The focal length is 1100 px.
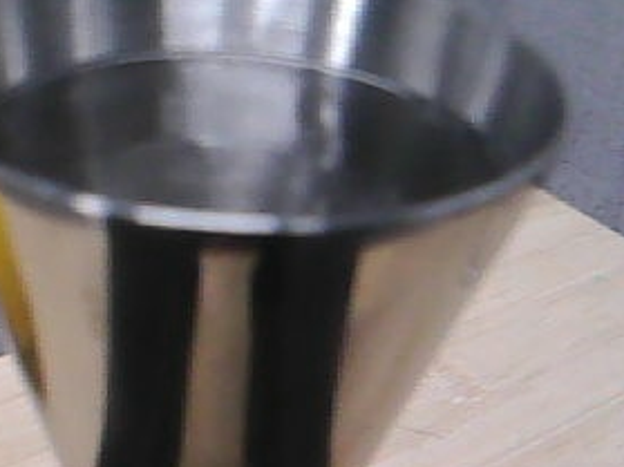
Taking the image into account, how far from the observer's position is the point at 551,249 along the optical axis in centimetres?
35.5

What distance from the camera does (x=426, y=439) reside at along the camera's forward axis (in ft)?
0.894

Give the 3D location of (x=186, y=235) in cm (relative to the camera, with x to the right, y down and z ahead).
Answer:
(-0.7, 0.0, 6.1)

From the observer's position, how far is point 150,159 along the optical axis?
0.315 ft

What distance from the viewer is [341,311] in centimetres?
6.7

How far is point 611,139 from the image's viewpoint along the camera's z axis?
472 millimetres

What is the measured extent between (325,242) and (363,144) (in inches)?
1.36

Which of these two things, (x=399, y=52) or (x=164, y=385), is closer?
(x=164, y=385)

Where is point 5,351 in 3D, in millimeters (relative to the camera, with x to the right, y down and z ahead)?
(-88, 34, 311)

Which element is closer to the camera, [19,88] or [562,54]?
[19,88]

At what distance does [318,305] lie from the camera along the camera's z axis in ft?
0.218

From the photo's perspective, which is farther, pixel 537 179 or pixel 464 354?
pixel 464 354

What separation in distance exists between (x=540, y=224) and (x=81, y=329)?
0.310 meters

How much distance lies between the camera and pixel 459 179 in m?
0.089

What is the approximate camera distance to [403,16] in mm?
95

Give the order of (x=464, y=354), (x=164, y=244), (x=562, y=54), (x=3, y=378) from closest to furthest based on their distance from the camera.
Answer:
(x=164, y=244), (x=3, y=378), (x=464, y=354), (x=562, y=54)

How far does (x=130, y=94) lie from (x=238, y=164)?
0.012 m

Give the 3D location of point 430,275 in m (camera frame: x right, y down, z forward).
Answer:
(0.007, 0.003, 0.068)

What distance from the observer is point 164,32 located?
9.9 cm

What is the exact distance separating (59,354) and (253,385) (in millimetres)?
14

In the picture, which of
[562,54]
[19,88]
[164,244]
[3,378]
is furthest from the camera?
[562,54]
